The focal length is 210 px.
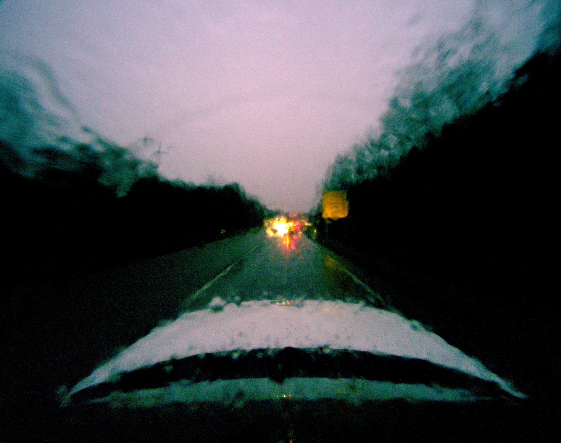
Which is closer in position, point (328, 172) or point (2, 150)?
point (2, 150)

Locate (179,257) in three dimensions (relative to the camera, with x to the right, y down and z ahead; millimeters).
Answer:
(-4562, 1613, 9132)

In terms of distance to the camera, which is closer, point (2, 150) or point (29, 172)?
point (2, 150)

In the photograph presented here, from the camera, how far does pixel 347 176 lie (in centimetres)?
1943

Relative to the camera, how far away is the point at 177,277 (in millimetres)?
5978

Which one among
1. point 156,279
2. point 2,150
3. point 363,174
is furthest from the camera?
point 363,174

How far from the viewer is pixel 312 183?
64.6ft

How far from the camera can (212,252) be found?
401 inches

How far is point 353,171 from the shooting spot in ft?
62.8

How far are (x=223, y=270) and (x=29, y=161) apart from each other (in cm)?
1136

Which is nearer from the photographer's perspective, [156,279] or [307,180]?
[156,279]

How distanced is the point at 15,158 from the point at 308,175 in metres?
17.3

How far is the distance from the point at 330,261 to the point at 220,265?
46.3 feet

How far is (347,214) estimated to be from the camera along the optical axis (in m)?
19.5

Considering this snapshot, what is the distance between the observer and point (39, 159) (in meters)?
10.1

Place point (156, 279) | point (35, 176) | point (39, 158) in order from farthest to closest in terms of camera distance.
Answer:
point (39, 158) → point (35, 176) → point (156, 279)

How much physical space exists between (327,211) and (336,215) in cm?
88

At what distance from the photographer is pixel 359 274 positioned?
243 inches

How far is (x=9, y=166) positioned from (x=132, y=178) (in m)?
7.39

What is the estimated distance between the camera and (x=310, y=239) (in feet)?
65.5

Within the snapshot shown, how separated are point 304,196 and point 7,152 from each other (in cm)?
1731

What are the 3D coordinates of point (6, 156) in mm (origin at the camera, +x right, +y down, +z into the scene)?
(-10410, -2346, 7855)

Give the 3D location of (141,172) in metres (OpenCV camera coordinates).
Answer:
(-11.24, -3.68, 16.45)
